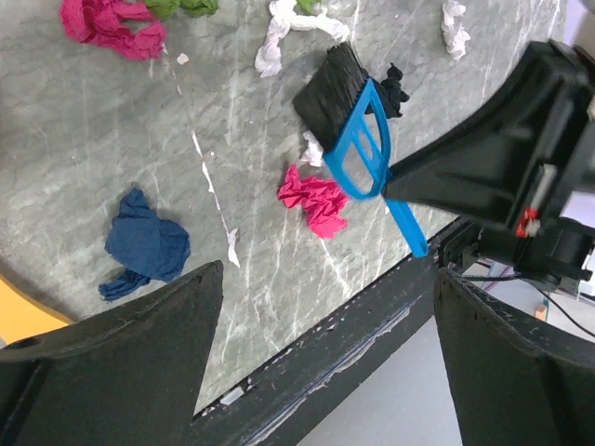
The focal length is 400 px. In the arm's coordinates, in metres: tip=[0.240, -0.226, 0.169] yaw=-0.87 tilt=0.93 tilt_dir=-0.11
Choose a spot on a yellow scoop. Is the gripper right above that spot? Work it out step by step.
Yellow scoop: pixel (15, 315)
Going straight down, the gripper lands at: (163, 198)
Offset right in the image ≈ -0.087 m
Offset up in the image ≈ -0.043 m
Image right, in the arm's axes = (cos(yaw), sin(yaw)) = (cos(-0.87), sin(-0.87)) = (0.645, -0.764)
Image up, in the arm's axes = (-sin(yaw), cos(yaw)) = (0.764, 0.645)
Move = offset right × image right + offset up × image up = -0.087 × (0.645, -0.764) + (-0.043) × (0.764, 0.645) = (-0.089, 0.039) m
Target = tip + move = (0.240, -0.226) + (-0.089, 0.039) = (0.151, -0.187) m
Length of the move = √((-0.089)² + 0.039²) = 0.097 m
Lined up (within 0.02 m)? 0.097 ≥ 0.02, so no
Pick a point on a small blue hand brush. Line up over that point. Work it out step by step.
Small blue hand brush: pixel (332, 102)
Going straight down, the gripper lands at: (163, 198)
Offset right in the image ≈ 0.067 m
Offset up in the image ≈ 0.060 m
Image right, in the arm's axes = (cos(yaw), sin(yaw)) = (cos(-0.87), sin(-0.87)) = (0.645, -0.764)
Image up, in the arm's axes = (-sin(yaw), cos(yaw)) = (0.764, 0.645)
Move = offset right × image right + offset up × image up = 0.067 × (0.645, -0.764) + 0.060 × (0.764, 0.645) = (0.089, -0.012) m
Target = tip + move = (0.240, -0.226) + (0.089, -0.012) = (0.329, -0.238) m
Length of the move = √(0.089² + (-0.012)²) = 0.090 m
Lined up to begin with (within 0.02 m)? 0.090 ≥ 0.02, so no
